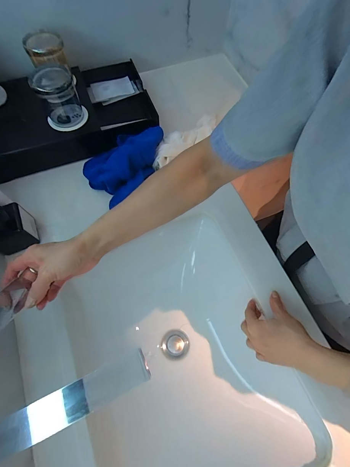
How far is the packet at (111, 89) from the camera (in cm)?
62.0
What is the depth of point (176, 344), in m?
0.537
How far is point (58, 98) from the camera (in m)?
0.430
